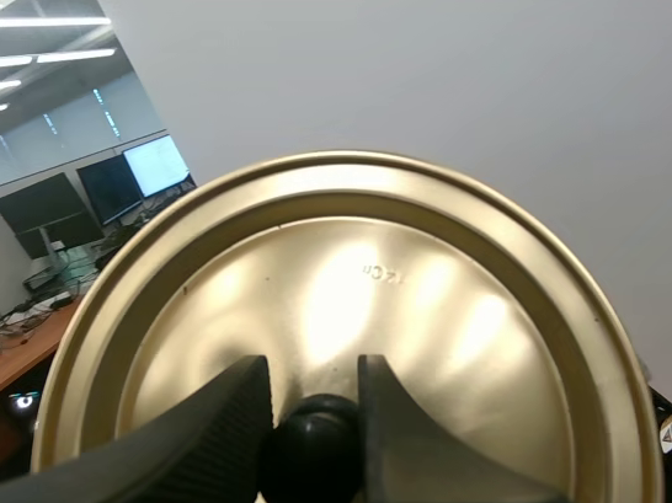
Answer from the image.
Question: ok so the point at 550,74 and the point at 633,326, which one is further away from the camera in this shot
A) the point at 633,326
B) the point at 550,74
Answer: A

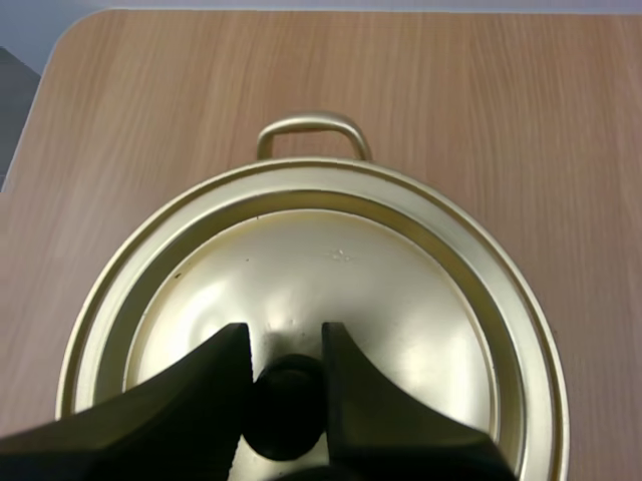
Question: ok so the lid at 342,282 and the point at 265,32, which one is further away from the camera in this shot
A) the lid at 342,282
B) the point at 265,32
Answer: B

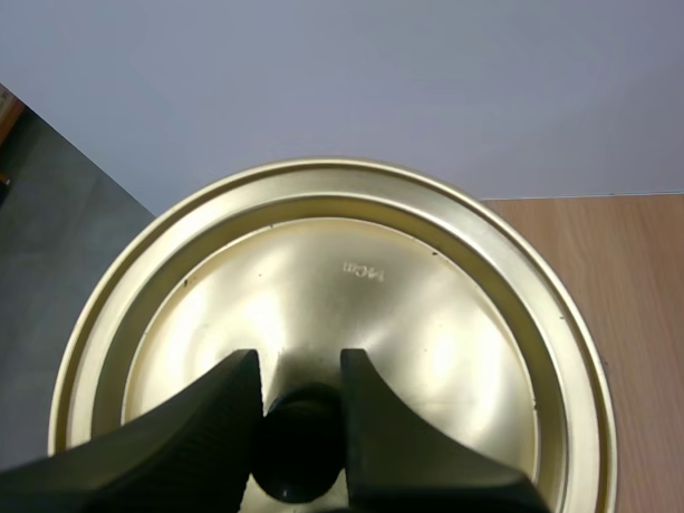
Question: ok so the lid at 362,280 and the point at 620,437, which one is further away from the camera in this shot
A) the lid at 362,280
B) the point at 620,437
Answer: B

